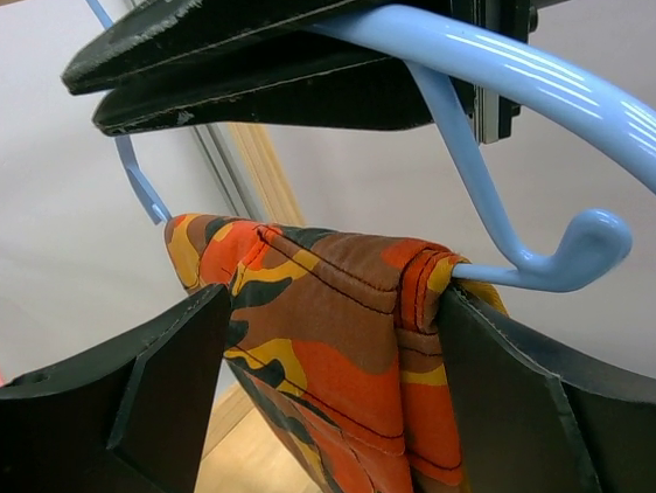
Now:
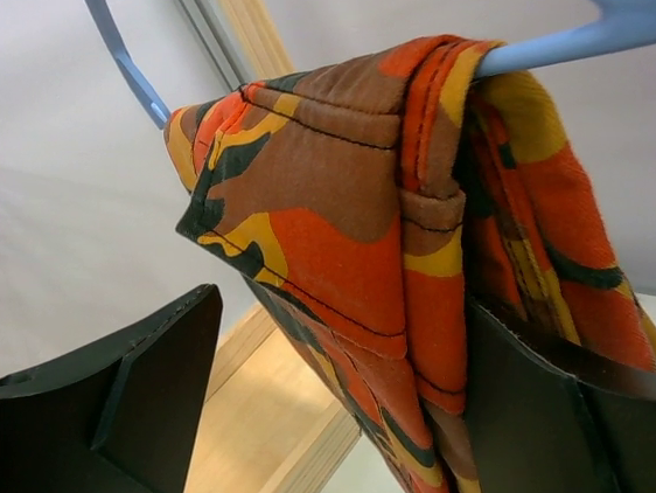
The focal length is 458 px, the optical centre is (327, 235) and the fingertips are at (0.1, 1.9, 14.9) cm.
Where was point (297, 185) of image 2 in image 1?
[318, 325]
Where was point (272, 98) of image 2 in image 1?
[291, 249]
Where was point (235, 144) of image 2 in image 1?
[258, 279]
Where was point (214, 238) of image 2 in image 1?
[238, 353]
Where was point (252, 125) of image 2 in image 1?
[273, 266]
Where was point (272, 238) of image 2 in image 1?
[294, 359]
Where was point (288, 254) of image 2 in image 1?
[309, 373]
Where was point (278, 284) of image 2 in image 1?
[298, 394]
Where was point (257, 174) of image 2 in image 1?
[280, 308]
